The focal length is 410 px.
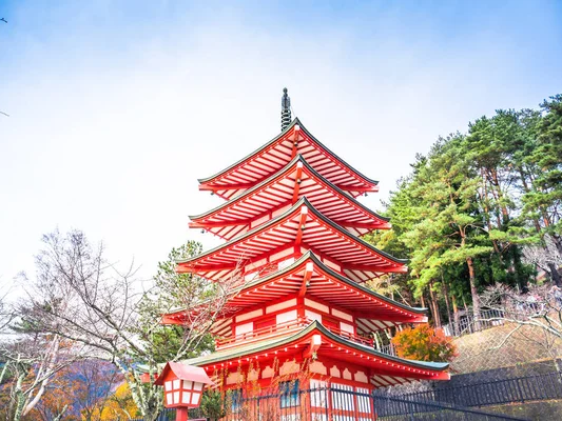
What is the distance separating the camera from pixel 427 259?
3150 centimetres

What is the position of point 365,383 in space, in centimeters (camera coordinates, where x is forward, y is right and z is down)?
(1563, 317, 653)

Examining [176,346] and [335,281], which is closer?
[335,281]

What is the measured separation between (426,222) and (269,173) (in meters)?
16.4

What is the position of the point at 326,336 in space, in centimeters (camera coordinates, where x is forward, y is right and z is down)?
(1216, 133, 370)

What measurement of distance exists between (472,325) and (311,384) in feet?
65.6

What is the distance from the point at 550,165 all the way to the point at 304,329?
26.5 meters

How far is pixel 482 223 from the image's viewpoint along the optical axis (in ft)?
105

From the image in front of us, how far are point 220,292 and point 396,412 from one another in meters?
6.94

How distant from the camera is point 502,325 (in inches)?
1035

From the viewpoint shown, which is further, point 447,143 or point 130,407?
point 447,143

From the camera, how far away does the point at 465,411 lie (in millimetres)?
12981

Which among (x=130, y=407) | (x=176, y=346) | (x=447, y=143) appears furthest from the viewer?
(x=447, y=143)

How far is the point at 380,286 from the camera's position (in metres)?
36.8

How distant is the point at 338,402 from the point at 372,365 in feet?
12.4

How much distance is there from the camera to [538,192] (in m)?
29.6

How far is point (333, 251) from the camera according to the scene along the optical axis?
16835mm

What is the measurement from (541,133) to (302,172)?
24886mm

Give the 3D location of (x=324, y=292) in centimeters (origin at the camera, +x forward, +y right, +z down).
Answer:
(1493, 155, 294)

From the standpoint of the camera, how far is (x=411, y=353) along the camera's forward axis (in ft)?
77.4

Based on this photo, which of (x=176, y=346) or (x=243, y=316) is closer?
(x=243, y=316)

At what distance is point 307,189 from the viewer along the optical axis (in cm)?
1694

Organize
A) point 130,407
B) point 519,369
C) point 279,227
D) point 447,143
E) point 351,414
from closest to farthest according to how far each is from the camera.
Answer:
point 351,414, point 279,227, point 519,369, point 130,407, point 447,143
